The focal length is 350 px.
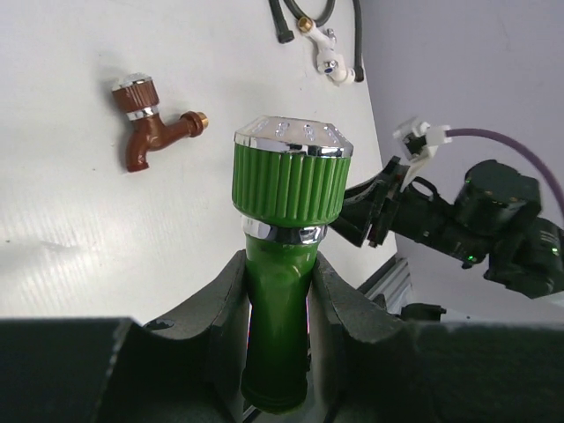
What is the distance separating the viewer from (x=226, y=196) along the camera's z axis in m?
0.424

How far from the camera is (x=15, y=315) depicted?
0.246 metres

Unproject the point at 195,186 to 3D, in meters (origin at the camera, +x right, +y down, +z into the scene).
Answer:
(-0.100, -0.034, 0.388)

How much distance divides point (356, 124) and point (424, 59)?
0.782 ft

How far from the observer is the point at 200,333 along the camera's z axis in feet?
0.203

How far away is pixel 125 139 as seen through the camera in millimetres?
326

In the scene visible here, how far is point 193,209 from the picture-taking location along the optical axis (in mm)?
382

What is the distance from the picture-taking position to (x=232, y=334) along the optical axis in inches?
3.19

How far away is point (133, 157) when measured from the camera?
315mm

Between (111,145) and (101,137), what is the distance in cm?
1.0

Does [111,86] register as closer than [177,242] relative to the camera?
Yes

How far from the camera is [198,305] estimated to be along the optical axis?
3.41 inches

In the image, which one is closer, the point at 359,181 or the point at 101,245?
the point at 101,245

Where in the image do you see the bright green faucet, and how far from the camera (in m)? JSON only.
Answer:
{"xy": [284, 264], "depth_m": 0.111}

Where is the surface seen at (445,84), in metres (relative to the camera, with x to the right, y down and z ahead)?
(0.369, -0.304, 0.785)

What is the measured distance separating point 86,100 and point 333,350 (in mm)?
322

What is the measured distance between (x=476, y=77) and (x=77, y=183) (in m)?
0.801

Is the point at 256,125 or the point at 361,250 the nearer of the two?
the point at 256,125
